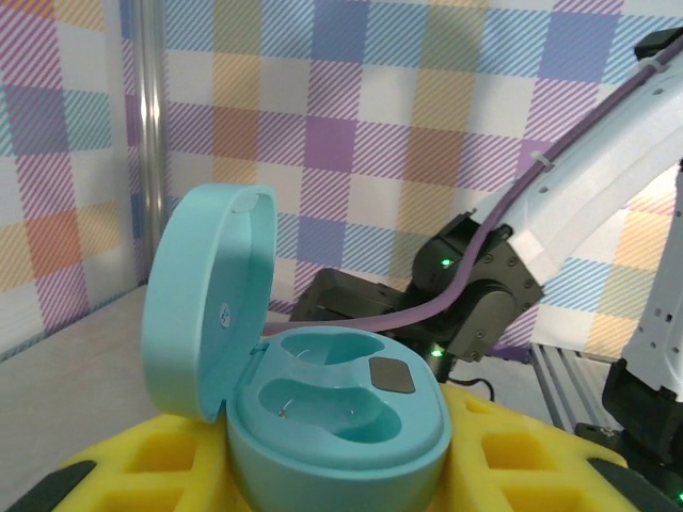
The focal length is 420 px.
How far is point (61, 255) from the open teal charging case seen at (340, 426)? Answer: Best guess: 71.4 centimetres.
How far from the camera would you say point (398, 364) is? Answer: Somewhere near 8.6 centimetres.
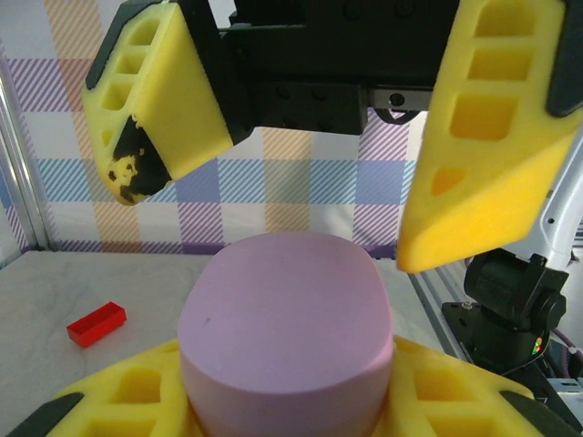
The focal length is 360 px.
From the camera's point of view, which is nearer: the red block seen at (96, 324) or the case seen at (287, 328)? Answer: The nearer one is the case.
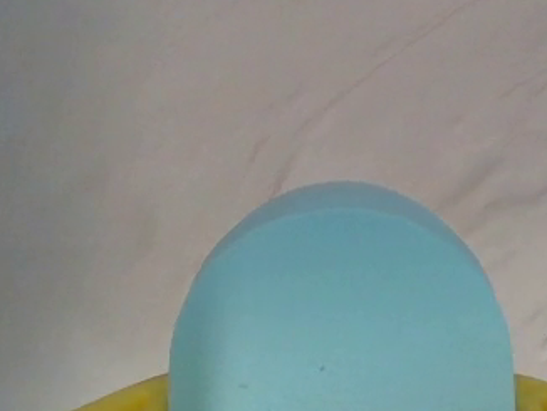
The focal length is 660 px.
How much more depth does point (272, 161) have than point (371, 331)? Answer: Point (272, 161) is farther by 9.2 centimetres.
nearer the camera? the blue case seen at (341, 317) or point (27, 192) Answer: The blue case seen at (341, 317), I think.
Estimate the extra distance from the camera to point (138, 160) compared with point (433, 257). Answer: It's 9.3 centimetres deeper.
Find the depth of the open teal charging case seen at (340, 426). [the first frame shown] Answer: Close to 7.1 centimetres.
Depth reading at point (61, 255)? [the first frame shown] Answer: It's about 64.4 centimetres away.
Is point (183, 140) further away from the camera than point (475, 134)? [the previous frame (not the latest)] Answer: Yep
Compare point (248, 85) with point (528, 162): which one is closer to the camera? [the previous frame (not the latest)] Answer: Point (528, 162) is closer to the camera.
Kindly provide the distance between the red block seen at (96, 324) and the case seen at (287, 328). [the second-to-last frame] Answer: It's about 49.5 centimetres.
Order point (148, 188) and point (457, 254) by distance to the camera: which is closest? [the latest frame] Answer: Going with point (457, 254).
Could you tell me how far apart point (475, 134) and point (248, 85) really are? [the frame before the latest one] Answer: About 10.4 centimetres.
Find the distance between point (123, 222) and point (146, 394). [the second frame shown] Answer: ~73.7 centimetres
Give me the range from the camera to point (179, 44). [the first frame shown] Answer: Roughly 72.9 centimetres.
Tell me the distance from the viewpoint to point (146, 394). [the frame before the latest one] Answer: 6.8 centimetres from the camera.
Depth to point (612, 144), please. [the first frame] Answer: I'd estimate 26.4 centimetres.
